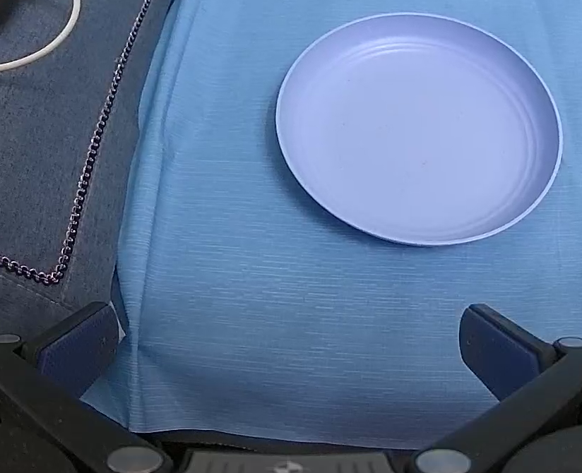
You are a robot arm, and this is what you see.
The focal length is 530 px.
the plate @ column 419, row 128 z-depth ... 0.36 m
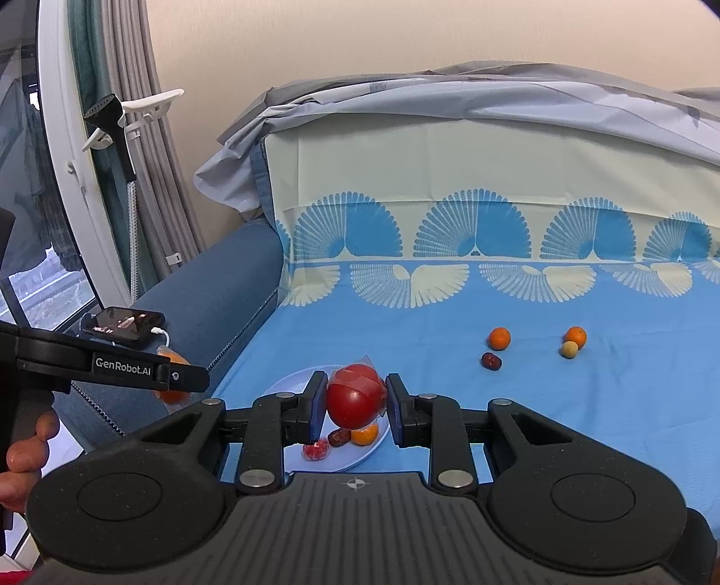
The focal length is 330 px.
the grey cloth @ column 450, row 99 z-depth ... 0.61 m
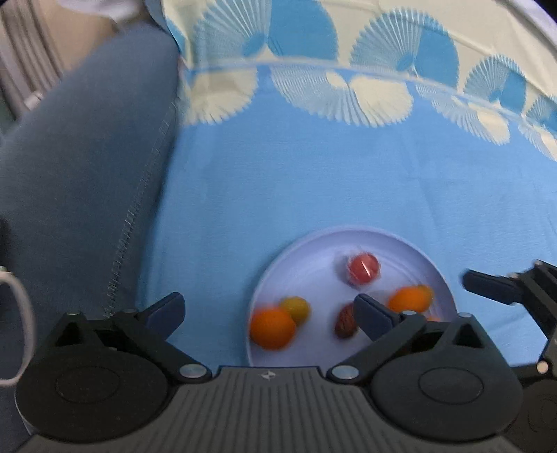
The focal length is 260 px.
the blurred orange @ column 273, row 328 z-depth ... 0.19 m
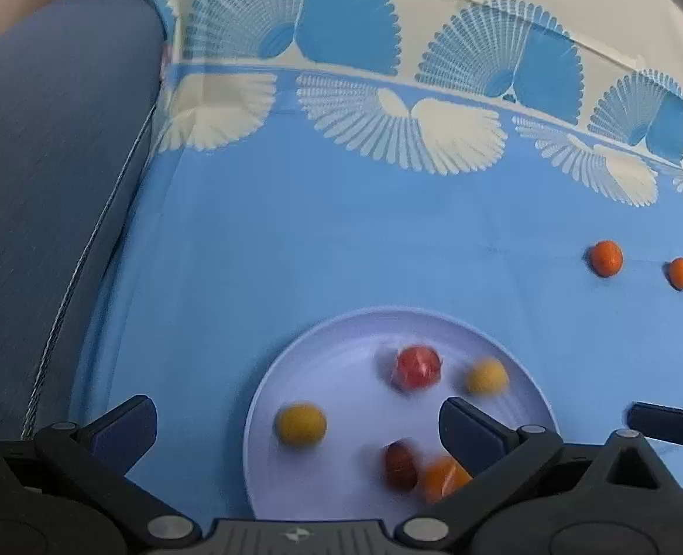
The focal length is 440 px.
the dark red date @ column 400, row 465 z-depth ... 0.23 m
